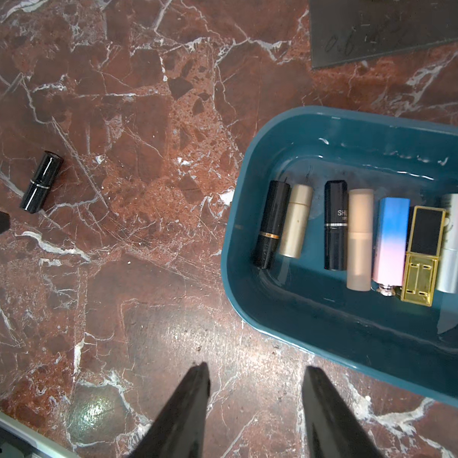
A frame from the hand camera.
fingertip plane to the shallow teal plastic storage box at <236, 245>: 5.0 inches
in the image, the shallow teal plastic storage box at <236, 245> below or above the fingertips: above
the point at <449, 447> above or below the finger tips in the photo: below
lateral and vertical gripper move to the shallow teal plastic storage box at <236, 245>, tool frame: left by 0.6 inches and down by 0.8 inches
